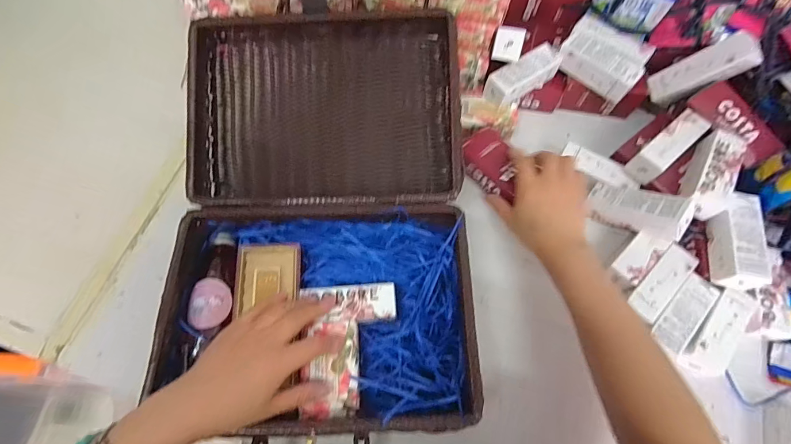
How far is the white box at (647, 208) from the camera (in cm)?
44.5
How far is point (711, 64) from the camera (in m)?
0.450
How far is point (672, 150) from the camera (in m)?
0.445
